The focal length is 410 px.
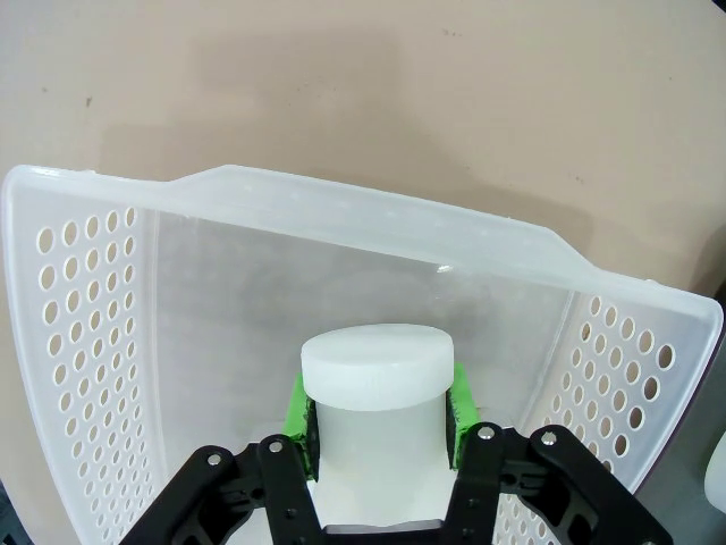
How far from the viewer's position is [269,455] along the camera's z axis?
99mm

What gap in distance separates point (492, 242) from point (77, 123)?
0.177 meters

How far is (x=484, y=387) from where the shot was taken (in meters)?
0.174

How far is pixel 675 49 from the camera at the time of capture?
0.128m

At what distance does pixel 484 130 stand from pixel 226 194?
0.106m

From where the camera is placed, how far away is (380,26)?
133 mm

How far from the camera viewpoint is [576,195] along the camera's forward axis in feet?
0.493

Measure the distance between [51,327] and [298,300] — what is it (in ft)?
0.312

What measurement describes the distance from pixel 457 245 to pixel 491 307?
90mm

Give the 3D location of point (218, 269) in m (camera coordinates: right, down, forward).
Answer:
(-0.059, -0.003, 0.161)

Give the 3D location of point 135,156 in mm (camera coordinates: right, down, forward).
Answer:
(-94, -51, 148)

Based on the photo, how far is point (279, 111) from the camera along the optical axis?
5.66 inches

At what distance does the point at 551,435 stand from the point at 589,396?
0.197ft

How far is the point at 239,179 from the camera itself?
0.078 metres

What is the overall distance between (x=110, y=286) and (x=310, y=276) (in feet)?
0.262

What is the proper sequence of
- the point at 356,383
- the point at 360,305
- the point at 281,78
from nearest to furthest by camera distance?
the point at 356,383, the point at 281,78, the point at 360,305

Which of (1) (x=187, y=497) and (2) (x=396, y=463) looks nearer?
(1) (x=187, y=497)

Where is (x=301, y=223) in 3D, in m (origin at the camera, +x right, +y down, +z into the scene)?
(-0.012, -0.011, 0.081)

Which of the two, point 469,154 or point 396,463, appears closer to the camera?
point 396,463

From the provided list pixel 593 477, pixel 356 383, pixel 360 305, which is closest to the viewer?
pixel 593 477

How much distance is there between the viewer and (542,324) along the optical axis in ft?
0.542

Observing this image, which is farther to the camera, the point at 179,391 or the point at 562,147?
the point at 179,391

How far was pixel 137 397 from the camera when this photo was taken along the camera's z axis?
16.9cm
